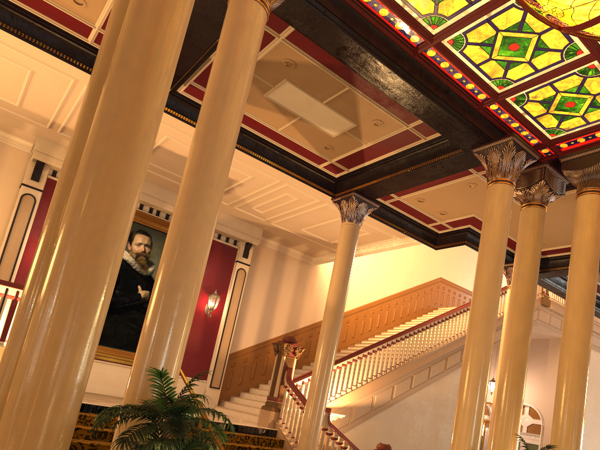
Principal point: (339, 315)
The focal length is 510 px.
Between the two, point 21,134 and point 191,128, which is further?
point 21,134

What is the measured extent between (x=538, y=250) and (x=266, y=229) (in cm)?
784

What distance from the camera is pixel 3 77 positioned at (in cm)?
821

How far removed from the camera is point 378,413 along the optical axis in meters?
11.3

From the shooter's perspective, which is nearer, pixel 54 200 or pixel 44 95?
pixel 54 200

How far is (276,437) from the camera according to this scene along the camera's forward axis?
9.32 meters

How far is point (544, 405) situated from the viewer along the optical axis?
1688 centimetres

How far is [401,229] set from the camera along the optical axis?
418 inches

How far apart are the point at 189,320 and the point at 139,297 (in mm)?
8361

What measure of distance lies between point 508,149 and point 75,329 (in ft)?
19.0

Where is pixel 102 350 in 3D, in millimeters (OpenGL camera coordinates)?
(-5141, -745, -11060)

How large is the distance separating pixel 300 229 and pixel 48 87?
6.12 meters

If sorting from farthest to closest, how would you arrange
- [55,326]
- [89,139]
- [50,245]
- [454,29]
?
[454,29], [50,245], [89,139], [55,326]

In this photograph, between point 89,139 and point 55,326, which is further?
point 89,139

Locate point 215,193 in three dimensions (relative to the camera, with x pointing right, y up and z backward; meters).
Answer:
(-1.02, 0.99, -4.12)

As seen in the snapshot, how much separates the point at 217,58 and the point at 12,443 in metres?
3.37

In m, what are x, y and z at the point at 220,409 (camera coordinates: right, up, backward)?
(-2.87, -2.28, -12.35)

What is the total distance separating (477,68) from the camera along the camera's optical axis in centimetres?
595

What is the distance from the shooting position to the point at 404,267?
17.4m

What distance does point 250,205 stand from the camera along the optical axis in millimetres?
11833

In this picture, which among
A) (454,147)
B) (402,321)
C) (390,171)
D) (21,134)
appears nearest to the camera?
(454,147)

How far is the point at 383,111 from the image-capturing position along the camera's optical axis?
708 centimetres

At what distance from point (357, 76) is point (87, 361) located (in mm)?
5216
